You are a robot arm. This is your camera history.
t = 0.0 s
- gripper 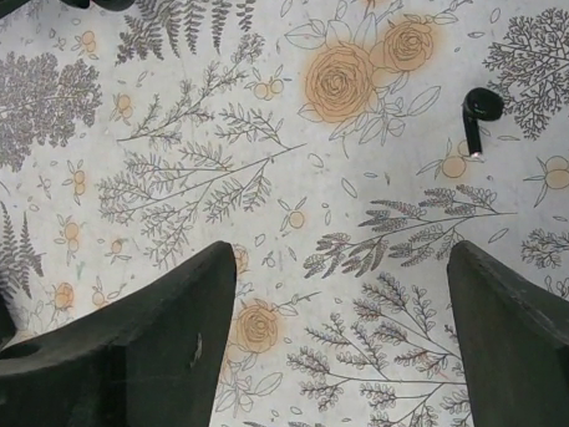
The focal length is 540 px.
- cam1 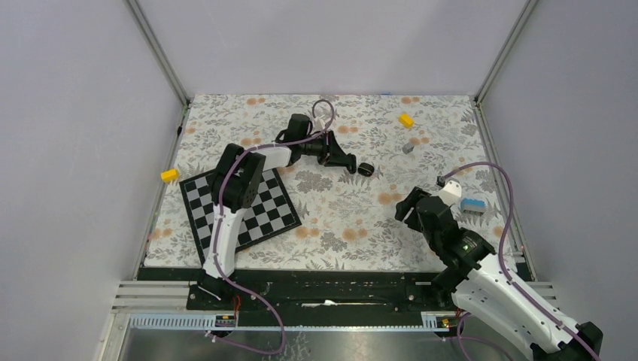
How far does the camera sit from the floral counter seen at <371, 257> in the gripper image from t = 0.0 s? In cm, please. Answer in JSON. {"result_cm": 27.3}
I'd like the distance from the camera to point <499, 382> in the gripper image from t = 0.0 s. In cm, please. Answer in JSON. {"result_cm": 9.7}
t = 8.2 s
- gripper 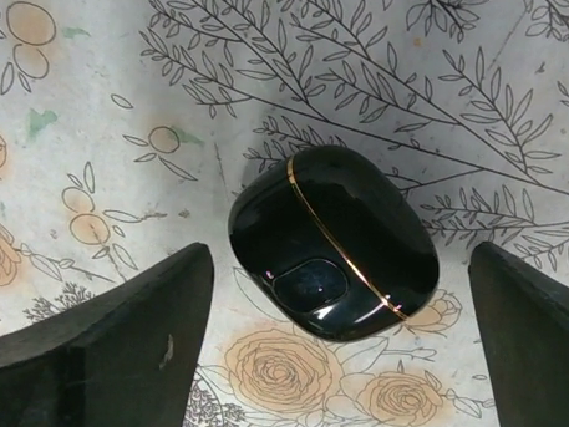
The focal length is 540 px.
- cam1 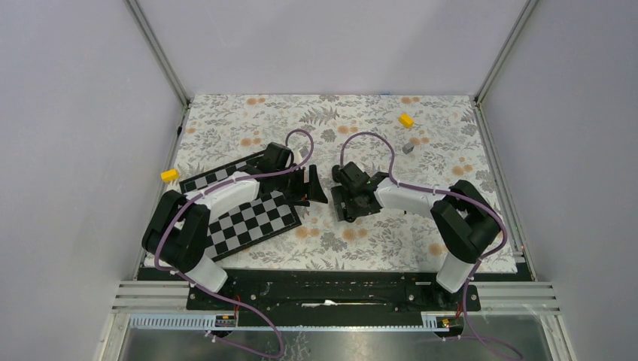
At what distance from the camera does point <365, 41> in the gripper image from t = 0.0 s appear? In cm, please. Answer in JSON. {"result_cm": 27.7}
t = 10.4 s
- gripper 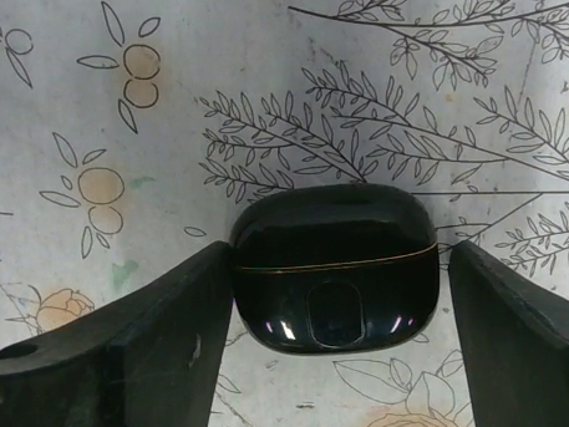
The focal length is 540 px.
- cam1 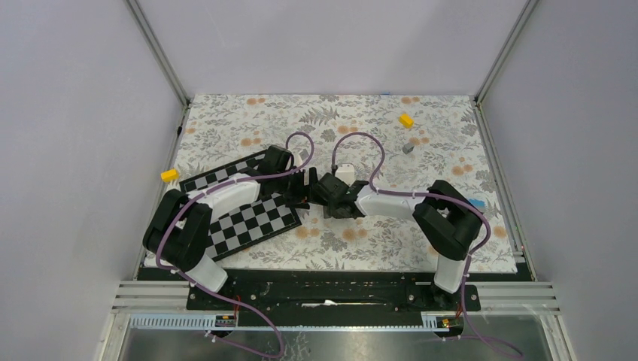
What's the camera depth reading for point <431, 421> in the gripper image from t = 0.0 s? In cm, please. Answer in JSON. {"result_cm": 25.7}
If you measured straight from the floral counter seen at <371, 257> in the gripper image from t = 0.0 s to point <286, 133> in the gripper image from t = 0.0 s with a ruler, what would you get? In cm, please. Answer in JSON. {"result_cm": 8.3}
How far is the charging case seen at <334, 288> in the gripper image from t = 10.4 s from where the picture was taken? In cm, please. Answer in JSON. {"result_cm": 13.2}
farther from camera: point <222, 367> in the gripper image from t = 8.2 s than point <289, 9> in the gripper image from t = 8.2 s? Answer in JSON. {"result": true}
